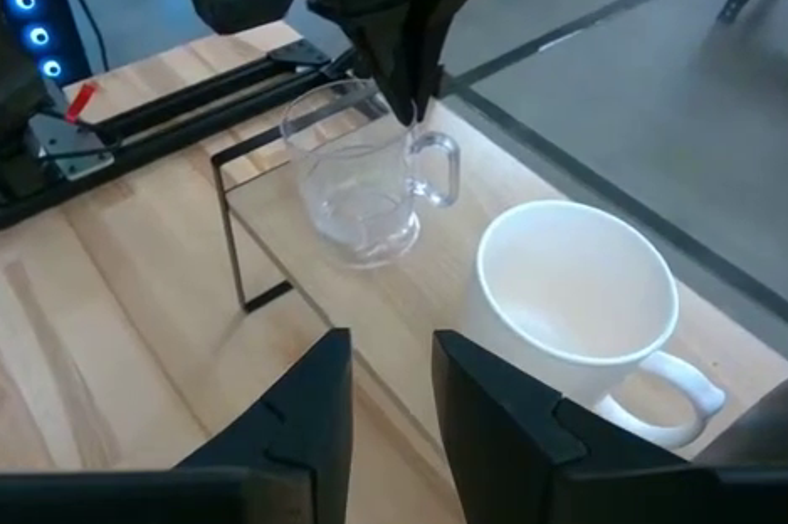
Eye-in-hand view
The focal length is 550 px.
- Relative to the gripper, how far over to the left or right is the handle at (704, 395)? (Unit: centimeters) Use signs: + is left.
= -12.8
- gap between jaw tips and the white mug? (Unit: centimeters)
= 19.8
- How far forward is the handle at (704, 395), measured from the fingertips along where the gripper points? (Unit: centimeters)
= 8.8
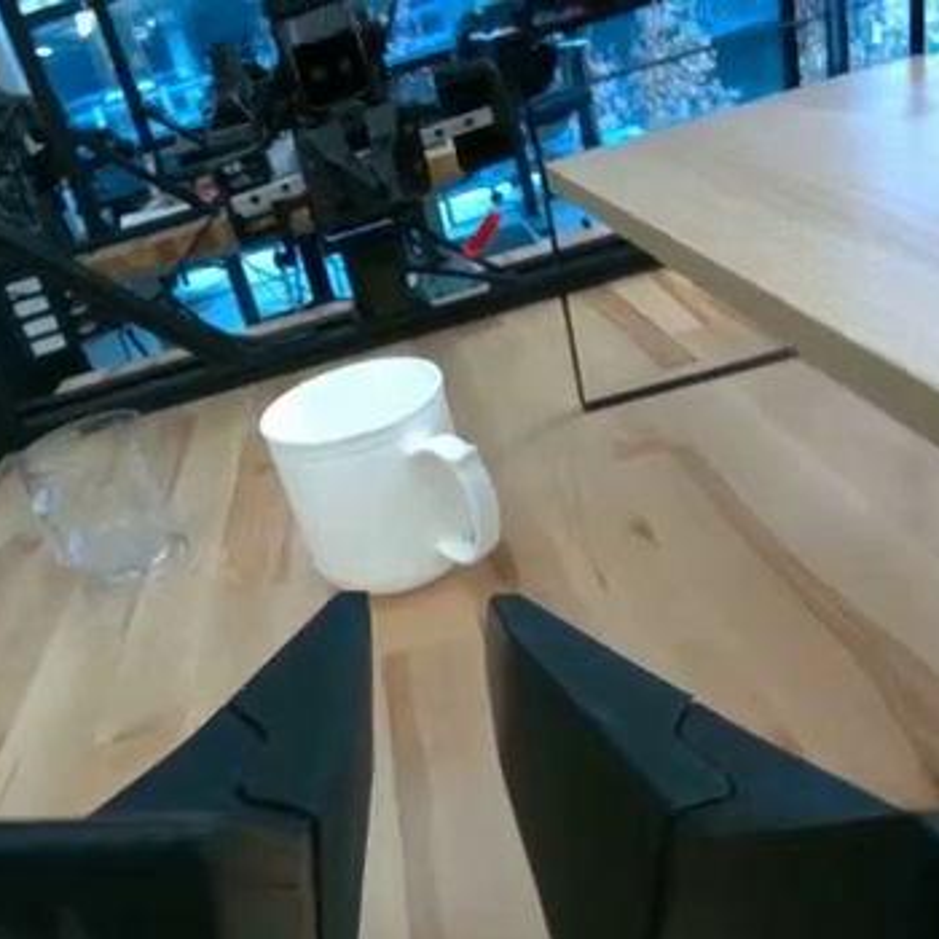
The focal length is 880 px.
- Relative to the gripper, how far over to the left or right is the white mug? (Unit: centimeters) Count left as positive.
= 0.5
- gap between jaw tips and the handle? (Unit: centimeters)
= 25.8
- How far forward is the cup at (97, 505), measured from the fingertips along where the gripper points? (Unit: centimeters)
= 37.5
